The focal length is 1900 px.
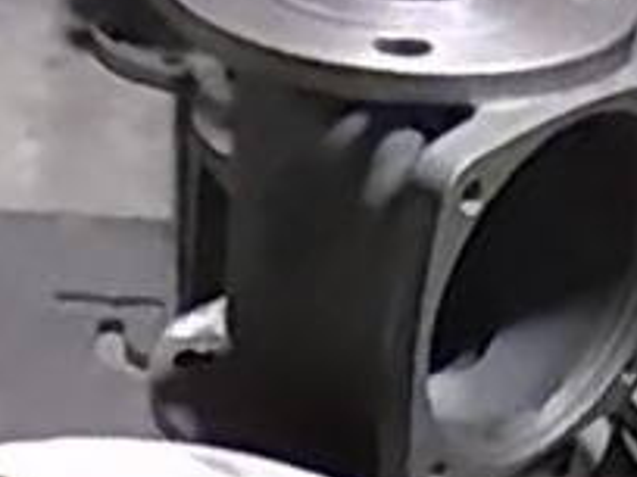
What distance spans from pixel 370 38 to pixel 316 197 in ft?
0.38

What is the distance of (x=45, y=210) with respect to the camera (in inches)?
54.21

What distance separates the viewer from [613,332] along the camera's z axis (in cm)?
76.0

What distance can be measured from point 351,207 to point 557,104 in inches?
4.95

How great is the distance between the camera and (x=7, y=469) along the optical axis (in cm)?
43.0

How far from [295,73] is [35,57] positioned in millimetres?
964

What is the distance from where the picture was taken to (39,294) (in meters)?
1.25

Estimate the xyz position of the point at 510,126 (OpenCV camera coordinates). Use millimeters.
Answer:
(66, -39, 652)

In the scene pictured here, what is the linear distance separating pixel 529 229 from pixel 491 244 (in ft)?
0.07

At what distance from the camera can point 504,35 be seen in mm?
686

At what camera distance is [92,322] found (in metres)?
1.22

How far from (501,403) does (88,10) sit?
97.3 centimetres

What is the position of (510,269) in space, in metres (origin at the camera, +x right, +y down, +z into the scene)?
(0.082, 0.013, 0.808)

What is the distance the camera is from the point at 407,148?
26.24 inches

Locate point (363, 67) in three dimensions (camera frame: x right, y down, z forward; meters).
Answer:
(0.016, -0.060, 0.671)

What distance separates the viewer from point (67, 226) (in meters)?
1.35

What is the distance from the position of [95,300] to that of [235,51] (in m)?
0.58

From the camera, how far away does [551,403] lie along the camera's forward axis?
2.442ft

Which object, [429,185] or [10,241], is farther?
[10,241]
